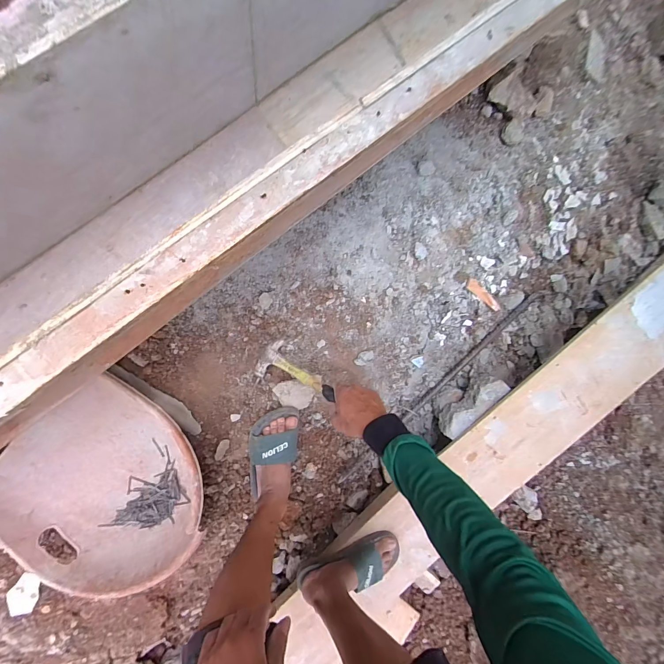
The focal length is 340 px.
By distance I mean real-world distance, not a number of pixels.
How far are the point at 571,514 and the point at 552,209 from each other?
0.888m

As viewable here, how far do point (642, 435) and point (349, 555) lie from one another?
3.037 feet

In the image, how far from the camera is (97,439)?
715mm

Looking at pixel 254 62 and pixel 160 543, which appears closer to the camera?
pixel 254 62

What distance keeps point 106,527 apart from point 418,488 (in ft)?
2.423

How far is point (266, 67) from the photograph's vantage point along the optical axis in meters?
0.586

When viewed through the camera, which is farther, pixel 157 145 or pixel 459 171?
pixel 459 171

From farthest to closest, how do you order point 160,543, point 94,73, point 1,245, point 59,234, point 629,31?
point 629,31, point 160,543, point 59,234, point 1,245, point 94,73

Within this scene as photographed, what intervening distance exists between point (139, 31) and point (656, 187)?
4.554ft

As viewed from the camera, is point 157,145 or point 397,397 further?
point 397,397

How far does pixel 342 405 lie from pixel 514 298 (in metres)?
0.689

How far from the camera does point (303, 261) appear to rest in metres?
0.756

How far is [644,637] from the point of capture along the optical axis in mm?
894

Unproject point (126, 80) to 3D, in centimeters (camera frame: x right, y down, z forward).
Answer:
(-25.0, -30.6, 41.4)

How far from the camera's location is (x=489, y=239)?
933 millimetres

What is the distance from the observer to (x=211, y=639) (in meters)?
0.389

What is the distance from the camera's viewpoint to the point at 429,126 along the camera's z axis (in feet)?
2.625

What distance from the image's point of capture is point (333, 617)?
2.239 feet

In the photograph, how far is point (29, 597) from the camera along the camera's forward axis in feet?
2.398

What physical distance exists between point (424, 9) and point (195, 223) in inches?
29.14

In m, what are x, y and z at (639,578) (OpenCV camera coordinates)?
(0.810, 0.648, 0.895)

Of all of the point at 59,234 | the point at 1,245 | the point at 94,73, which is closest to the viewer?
the point at 94,73

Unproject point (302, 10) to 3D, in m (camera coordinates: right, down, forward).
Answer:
(-0.045, -0.497, 0.526)
